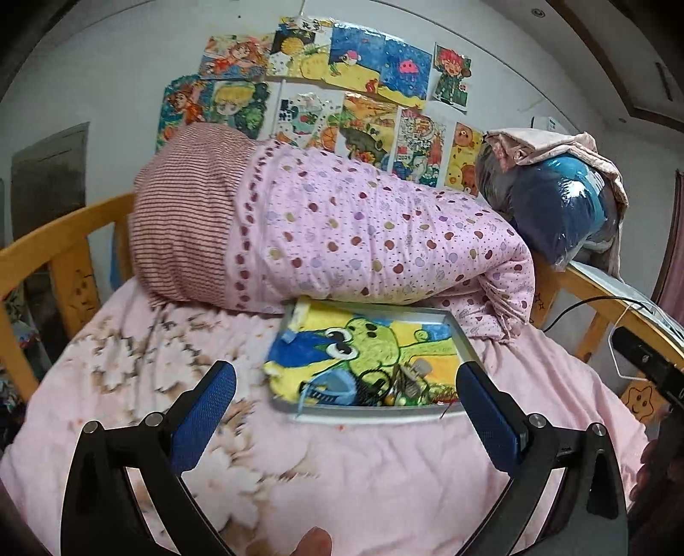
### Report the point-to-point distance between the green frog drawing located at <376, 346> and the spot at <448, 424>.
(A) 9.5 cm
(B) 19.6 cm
(B) 19.6 cm

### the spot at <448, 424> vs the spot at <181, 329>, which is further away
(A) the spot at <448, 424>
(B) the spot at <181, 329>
(B) the spot at <181, 329>

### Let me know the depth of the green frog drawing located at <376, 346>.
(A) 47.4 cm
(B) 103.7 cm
(A) 47.4 cm

